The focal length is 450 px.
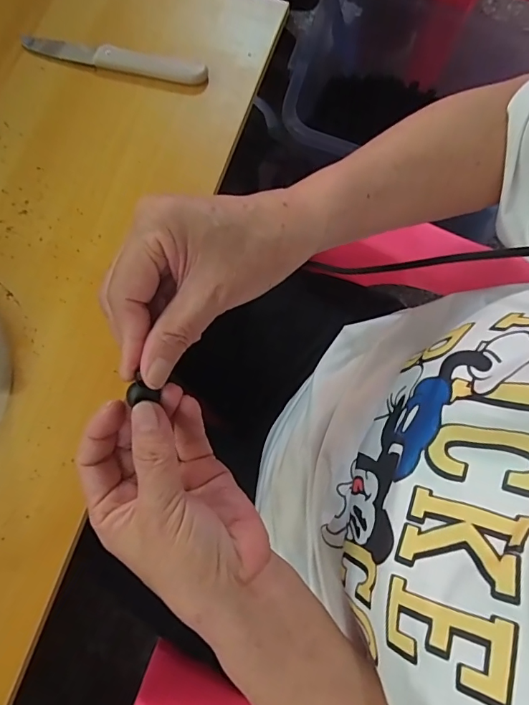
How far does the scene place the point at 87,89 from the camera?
39.2 centimetres

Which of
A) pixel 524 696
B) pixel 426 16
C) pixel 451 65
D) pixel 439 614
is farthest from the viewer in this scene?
pixel 451 65

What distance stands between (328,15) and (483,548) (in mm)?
999

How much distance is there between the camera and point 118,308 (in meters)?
0.210

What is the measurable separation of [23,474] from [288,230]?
24.4 centimetres

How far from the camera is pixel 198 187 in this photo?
1.247ft

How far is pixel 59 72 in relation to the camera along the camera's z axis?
40.0 centimetres

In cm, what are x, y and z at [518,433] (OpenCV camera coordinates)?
(11.4, 3.6, 20.4)

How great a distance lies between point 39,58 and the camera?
1.322ft

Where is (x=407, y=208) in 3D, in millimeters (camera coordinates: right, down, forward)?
(93, -93, 294)

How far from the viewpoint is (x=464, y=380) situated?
23.6 centimetres

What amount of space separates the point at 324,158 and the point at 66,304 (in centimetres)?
52.7

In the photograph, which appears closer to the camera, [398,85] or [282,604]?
[282,604]

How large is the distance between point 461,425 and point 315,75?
1.008 metres

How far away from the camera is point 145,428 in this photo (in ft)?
0.720

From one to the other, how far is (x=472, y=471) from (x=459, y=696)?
0.296ft

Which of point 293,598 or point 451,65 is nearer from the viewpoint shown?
point 293,598

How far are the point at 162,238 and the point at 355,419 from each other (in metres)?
0.209

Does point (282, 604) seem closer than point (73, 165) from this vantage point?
Yes

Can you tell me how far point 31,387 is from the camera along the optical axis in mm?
326

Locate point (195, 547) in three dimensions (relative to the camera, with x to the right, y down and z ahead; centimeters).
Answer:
(-3.3, 9.1, 21.3)

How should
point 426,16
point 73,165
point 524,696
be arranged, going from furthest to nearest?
point 426,16 → point 73,165 → point 524,696

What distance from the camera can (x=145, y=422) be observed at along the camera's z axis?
22.0 cm
